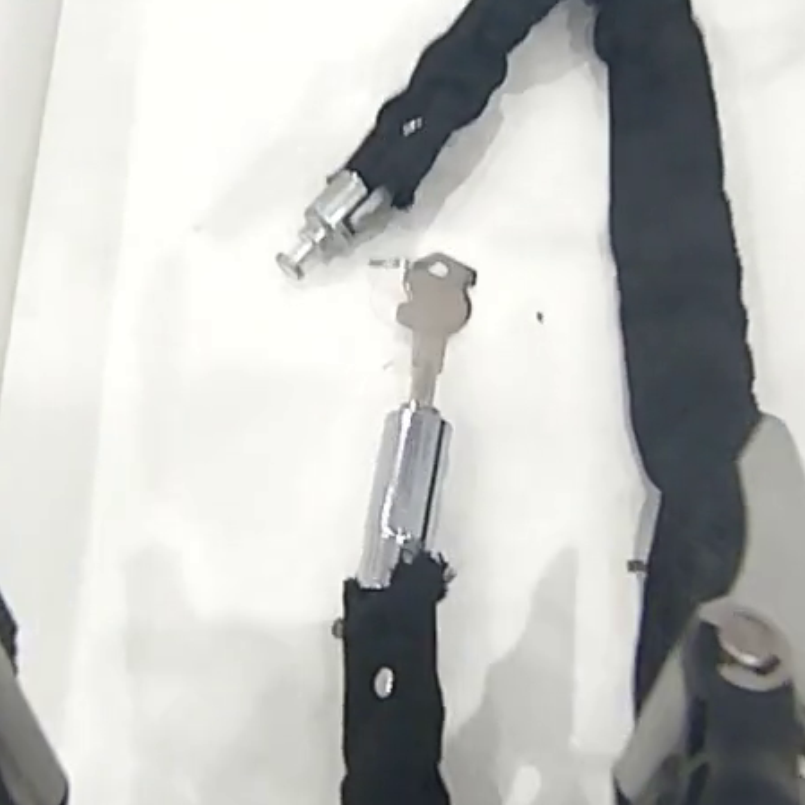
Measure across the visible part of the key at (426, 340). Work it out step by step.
Actual size ~ 4.6 cm
Edges: (412, 404), (445, 257)
Apparent size = sqrt((445 - 412)**2 + (404 - 257)**2) = 151 px
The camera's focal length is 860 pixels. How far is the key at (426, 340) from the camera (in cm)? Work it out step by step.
Depth = focal length * actual size / apparent size = 860 * 4.6 / 151 = 26.2 cm
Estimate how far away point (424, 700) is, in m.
0.210
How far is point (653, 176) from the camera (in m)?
0.252
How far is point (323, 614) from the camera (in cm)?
23.4
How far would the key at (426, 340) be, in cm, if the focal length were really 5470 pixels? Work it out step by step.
Depth = focal length * actual size / apparent size = 5470 * 4.6 / 151 = 166.6 cm
